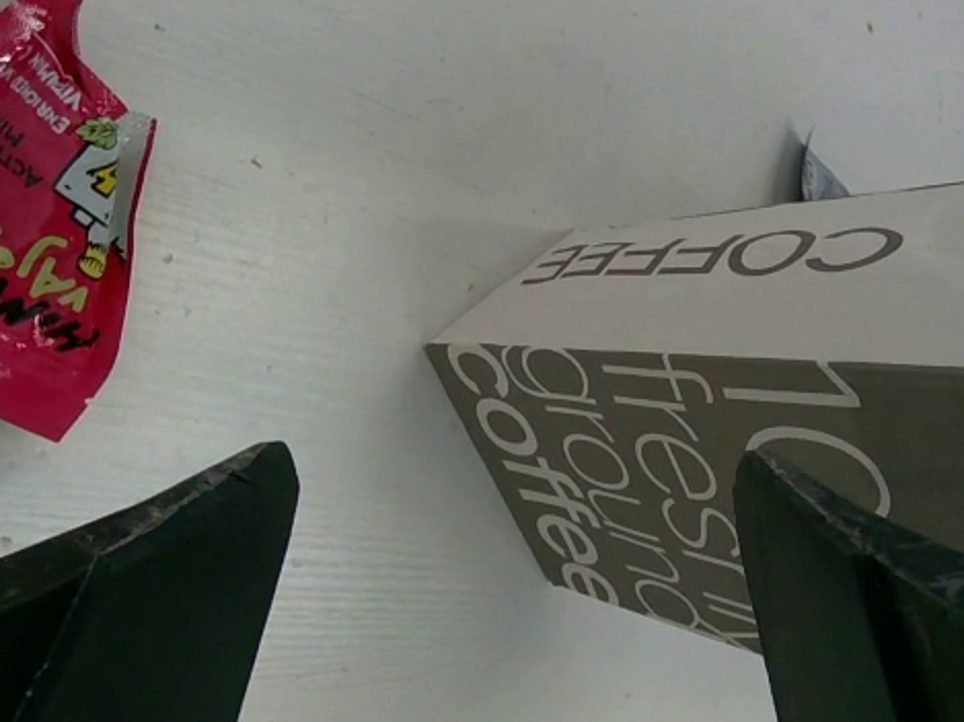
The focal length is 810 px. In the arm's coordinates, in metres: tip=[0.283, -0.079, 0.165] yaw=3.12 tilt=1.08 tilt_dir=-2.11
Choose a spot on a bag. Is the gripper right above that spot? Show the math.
Bag: at (23, 159)
Spot straight below the gripper: (211, 421)
Error right in the image ≈ -0.056 m
Error up in the image ≈ 0.072 m
Image right, in the arm's axes = (cos(yaw), sin(yaw)) = (cos(3.12), sin(3.12)) = (-1.000, 0.022)
Image up, in the arm's axes = (-sin(yaw), cos(yaw)) = (-0.022, -1.000)
Move = error right × image right + error up × image up = -0.056 × (-1.000, 0.022) + 0.072 × (-0.022, -1.000) = (0.054, -0.073) m
New position = tip + move = (0.283, -0.079) + (0.054, -0.073) = (0.337, -0.152) m
Length of the move = √(0.054² + (-0.073)²) = 0.091 m
Lined up (within 0.02 m)? 0.091 ≥ 0.02, so no
